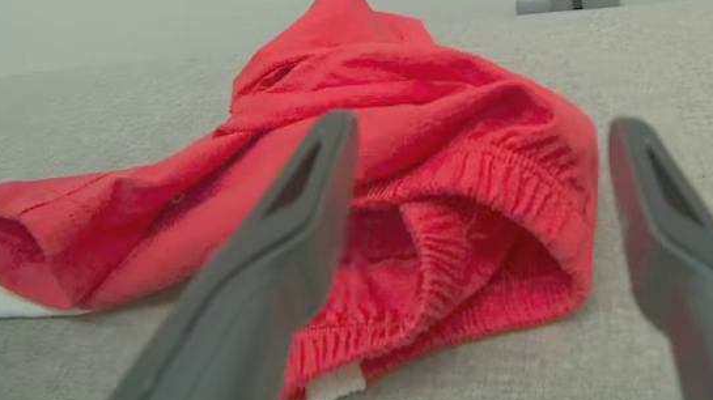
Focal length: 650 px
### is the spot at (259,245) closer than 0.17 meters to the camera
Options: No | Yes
Yes

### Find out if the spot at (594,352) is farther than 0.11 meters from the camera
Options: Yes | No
Yes

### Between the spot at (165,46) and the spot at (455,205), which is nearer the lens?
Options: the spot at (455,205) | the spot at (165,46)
the spot at (455,205)

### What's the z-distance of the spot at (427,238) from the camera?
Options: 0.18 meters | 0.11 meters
0.18 meters

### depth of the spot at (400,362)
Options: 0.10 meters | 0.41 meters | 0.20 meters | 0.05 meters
0.20 meters

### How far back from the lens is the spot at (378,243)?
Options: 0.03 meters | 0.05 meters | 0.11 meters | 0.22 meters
0.22 meters

